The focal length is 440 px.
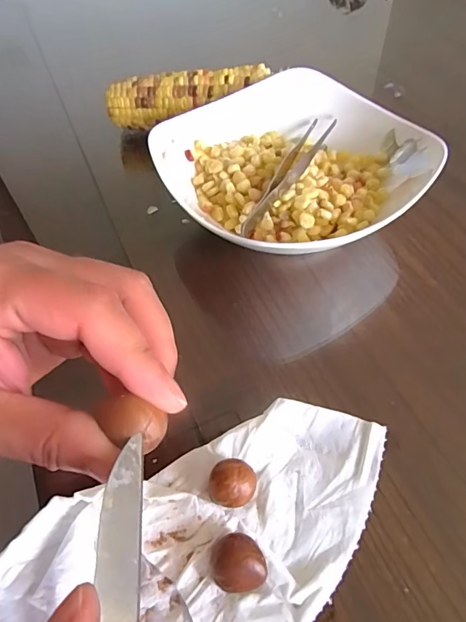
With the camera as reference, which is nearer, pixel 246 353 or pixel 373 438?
pixel 373 438

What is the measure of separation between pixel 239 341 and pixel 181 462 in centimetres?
8.8

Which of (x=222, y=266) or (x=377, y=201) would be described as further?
(x=222, y=266)

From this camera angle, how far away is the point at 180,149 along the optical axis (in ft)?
1.104

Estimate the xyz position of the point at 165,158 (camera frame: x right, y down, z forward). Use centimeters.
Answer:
(-4.9, -11.0, 32.1)

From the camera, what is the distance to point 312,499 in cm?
22.7

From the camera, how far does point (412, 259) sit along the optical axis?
0.326 metres

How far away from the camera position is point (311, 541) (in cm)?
21.7

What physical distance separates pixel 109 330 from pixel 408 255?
0.251 m

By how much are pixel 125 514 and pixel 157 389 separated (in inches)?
1.57

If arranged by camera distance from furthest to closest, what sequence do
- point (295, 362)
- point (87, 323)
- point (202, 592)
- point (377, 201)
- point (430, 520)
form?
1. point (377, 201)
2. point (295, 362)
3. point (430, 520)
4. point (202, 592)
5. point (87, 323)

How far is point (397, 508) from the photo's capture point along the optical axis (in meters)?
0.232

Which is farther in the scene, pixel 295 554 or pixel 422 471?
pixel 422 471

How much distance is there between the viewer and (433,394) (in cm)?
26.3

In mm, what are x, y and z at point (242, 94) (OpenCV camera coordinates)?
(7, -177, 364)

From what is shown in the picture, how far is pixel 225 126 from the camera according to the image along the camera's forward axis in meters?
0.361

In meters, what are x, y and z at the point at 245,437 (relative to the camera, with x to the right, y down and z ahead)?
(0.007, 0.068, 0.239)

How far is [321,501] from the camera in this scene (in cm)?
22.6

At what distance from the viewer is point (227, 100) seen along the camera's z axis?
36.1 cm

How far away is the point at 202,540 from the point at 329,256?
0.216 meters

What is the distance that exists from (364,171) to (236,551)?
0.272 meters

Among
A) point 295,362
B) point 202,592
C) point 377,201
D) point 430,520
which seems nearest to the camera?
point 202,592
